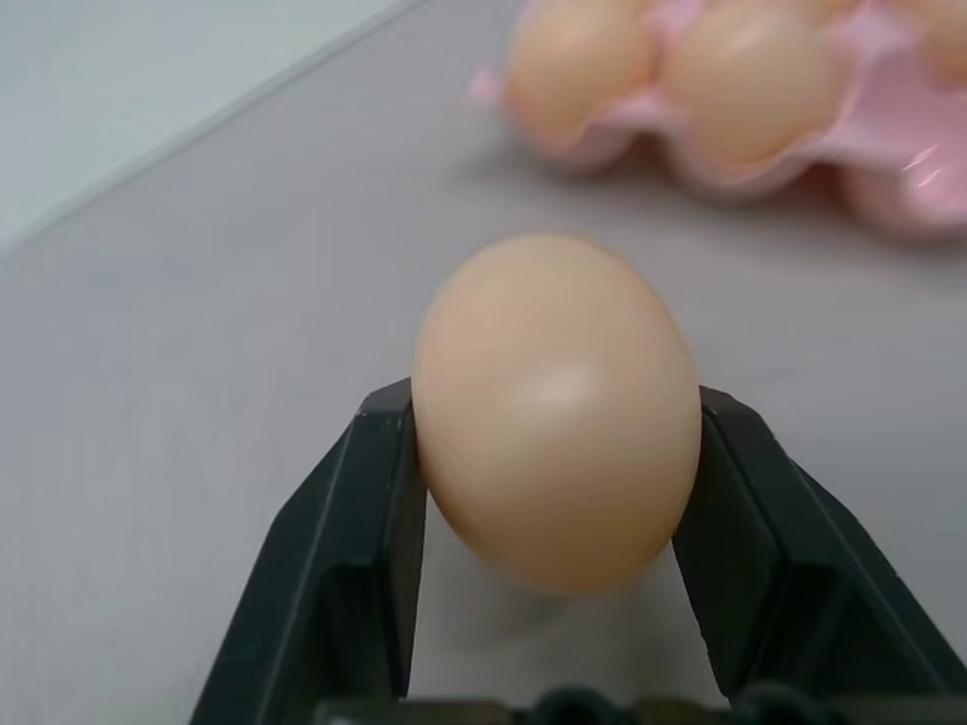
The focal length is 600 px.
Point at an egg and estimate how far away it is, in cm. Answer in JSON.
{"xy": [559, 408], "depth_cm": 6.9}
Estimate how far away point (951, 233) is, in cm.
12.8
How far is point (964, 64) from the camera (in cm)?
13.5
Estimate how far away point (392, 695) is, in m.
0.07
